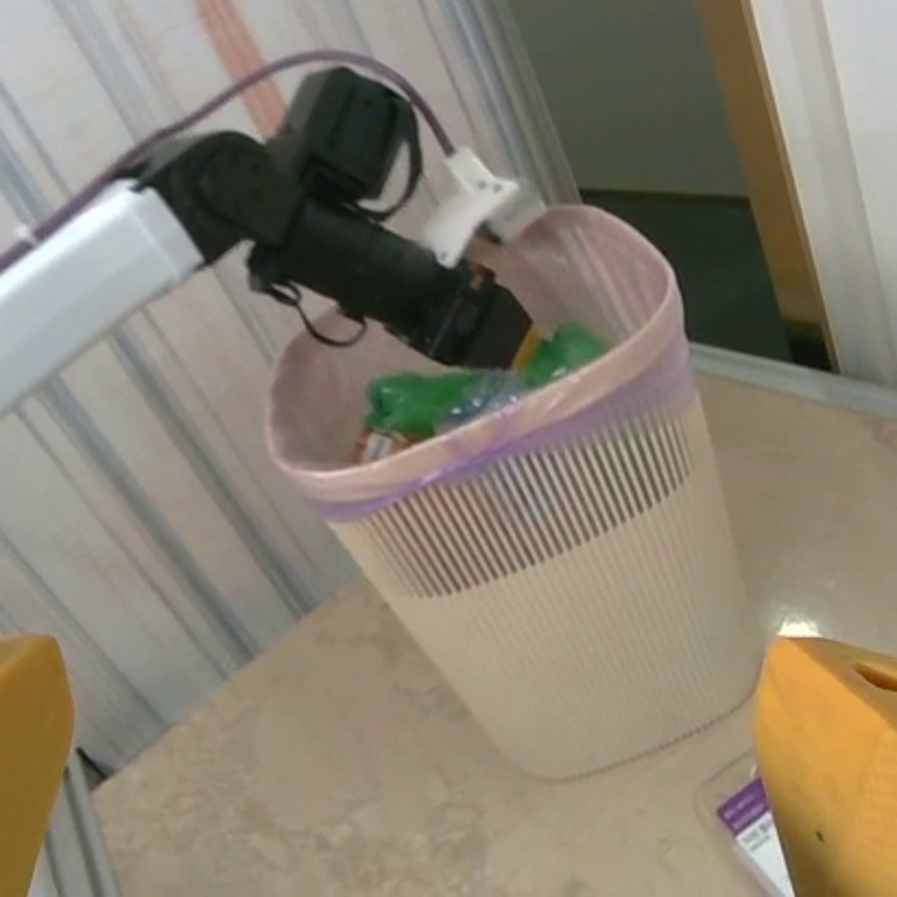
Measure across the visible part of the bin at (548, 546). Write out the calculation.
Real size ≈ 19.8 cm
Opposite edges: (380, 592), (705, 428)
Apparent size = √((705 - 380)² + (592 - 428)²) = 364 px
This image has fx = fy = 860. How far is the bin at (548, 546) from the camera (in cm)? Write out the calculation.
Distance from the camera = focal length · real size / apparent size = 860 · 19.8 / 364 = 46.8 cm
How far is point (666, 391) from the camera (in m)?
0.433
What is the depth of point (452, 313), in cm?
52.6
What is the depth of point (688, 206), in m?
3.041
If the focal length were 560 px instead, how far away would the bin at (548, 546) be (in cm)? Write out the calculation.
Distance from the camera = focal length · real size / apparent size = 560 · 19.8 / 364 = 30.5 cm
